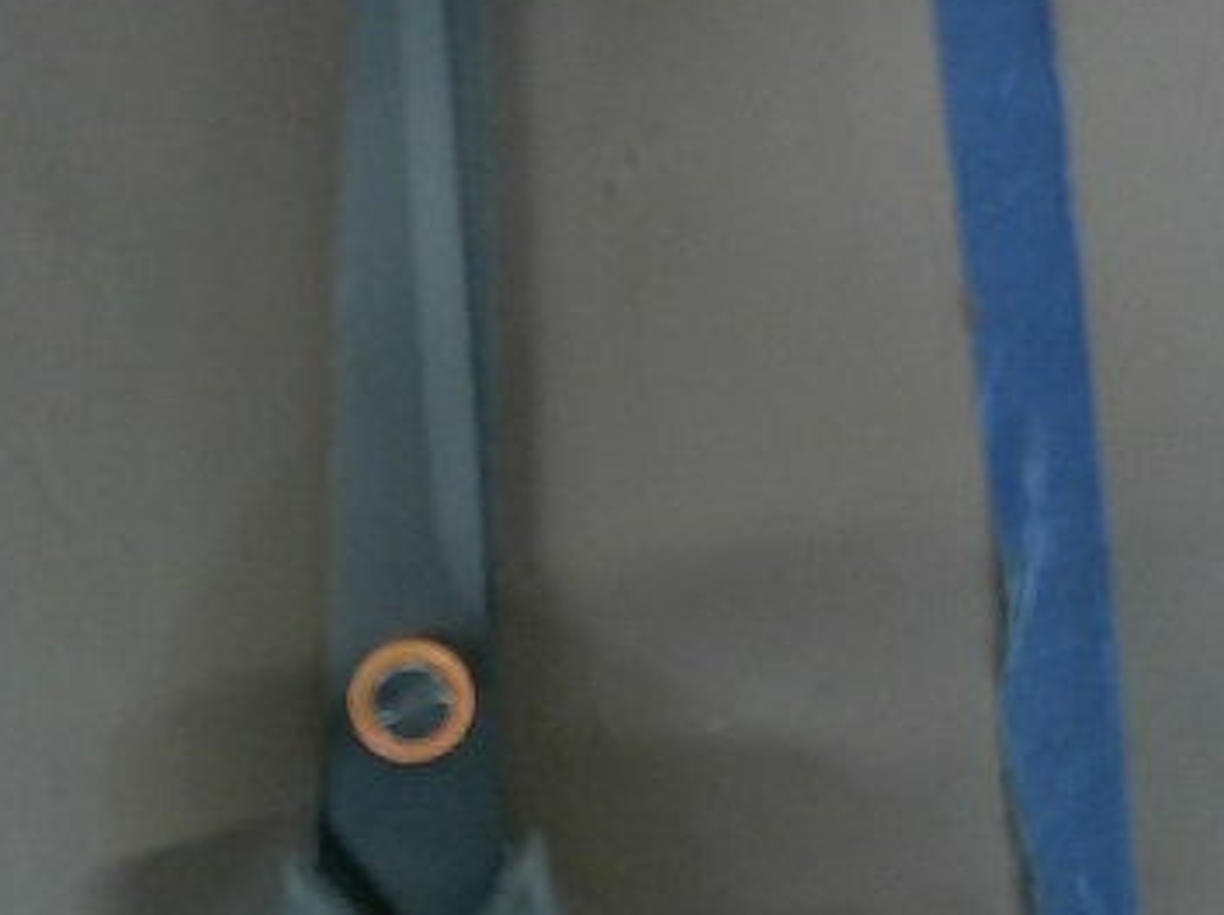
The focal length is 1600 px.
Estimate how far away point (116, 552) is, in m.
0.15
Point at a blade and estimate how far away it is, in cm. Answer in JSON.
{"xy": [414, 830], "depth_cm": 14.6}
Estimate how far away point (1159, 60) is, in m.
0.14
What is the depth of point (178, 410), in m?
0.14
